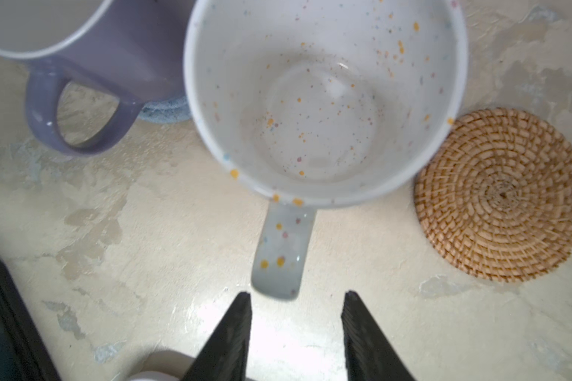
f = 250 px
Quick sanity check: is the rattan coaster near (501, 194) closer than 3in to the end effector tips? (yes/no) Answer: no
